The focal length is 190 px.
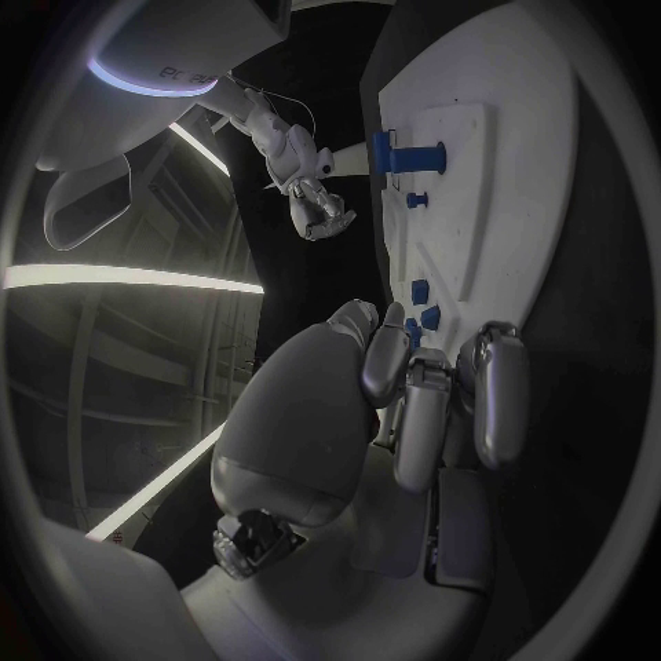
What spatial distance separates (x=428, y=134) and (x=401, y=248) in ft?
0.606

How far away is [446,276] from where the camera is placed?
0.480ft

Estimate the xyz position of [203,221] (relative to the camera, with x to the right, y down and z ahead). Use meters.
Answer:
(-2.146, -1.472, 2.469)

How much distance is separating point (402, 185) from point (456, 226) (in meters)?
0.129

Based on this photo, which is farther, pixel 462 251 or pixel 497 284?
pixel 462 251

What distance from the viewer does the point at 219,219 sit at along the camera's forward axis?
290.9 cm

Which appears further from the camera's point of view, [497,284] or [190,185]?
[190,185]

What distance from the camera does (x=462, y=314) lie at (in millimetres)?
138

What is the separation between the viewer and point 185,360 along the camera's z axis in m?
2.351

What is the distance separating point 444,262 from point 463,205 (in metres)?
0.056

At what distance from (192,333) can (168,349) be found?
503 millimetres

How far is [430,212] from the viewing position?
158 mm

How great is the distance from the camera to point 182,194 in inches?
75.30

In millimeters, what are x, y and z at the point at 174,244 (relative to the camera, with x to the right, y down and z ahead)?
(-2281, -1011, 2021)

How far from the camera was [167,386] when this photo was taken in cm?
181.4

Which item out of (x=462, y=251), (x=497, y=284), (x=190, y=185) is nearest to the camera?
(x=497, y=284)

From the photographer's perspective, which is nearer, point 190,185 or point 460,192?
point 460,192

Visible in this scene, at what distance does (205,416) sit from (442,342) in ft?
9.836

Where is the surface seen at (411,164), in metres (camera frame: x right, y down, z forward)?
(0.056, -0.097, 0.109)

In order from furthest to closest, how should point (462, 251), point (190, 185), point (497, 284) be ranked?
point (190, 185) > point (462, 251) > point (497, 284)

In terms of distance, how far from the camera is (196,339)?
102.65 inches

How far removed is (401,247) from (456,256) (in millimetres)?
186

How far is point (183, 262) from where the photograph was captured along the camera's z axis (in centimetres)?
229.3
